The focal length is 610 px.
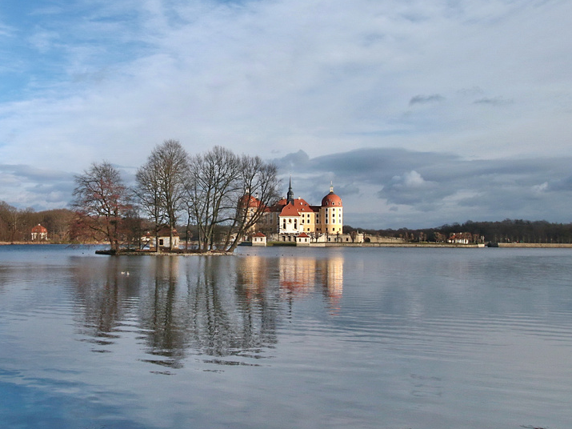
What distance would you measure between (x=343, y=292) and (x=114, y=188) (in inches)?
1510

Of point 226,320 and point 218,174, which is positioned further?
point 218,174

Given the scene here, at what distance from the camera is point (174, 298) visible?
23.5m

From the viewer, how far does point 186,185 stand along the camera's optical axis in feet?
215

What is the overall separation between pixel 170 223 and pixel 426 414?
5747 centimetres

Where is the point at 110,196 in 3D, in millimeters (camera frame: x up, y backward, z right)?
(1721, -59307, -17687)

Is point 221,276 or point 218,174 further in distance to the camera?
point 218,174

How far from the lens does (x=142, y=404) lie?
8788 millimetres

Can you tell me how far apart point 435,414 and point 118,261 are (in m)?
47.3

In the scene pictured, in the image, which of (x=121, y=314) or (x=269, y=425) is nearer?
(x=269, y=425)

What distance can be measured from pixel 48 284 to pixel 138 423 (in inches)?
881

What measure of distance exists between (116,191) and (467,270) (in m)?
33.3

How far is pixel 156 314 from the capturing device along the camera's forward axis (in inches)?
738

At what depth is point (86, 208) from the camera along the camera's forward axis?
58230mm

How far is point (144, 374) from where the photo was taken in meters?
10.7

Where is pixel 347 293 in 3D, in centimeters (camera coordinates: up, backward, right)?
(-336, -2695, 242)

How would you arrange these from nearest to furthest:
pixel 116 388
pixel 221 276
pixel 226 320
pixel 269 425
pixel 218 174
pixel 269 425
pixel 116 388
pixel 226 320
pixel 221 276
pixel 218 174

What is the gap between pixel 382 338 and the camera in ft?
50.2

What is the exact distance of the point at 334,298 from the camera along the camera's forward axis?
964 inches

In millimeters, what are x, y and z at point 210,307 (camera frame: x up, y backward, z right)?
(-3174, -20761, -2658)

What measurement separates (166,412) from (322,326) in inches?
352

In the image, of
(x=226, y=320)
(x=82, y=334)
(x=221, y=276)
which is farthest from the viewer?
(x=221, y=276)

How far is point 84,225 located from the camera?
5985 cm
